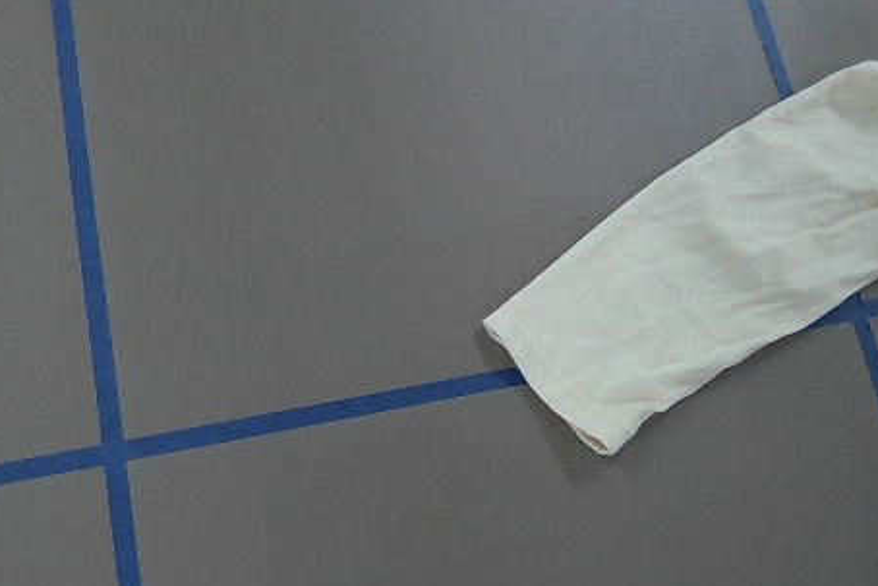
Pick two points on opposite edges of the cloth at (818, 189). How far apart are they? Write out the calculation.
Physical span ≈ 11.3 cm
Endpoints: (768, 110), (873, 277)
Span in the image = √((873 - 768)² + (277 - 110)²) = 197 px
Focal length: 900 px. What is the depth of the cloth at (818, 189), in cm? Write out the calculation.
Distance from the camera = focal length · physical span / span in the image = 900 · 11.3 / 197 = 51.6 cm
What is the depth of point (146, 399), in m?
0.433
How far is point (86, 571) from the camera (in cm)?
40.8
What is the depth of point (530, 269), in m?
0.480
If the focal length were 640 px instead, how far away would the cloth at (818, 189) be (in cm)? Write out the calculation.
Distance from the camera = focal length · physical span / span in the image = 640 · 11.3 / 197 = 36.7 cm
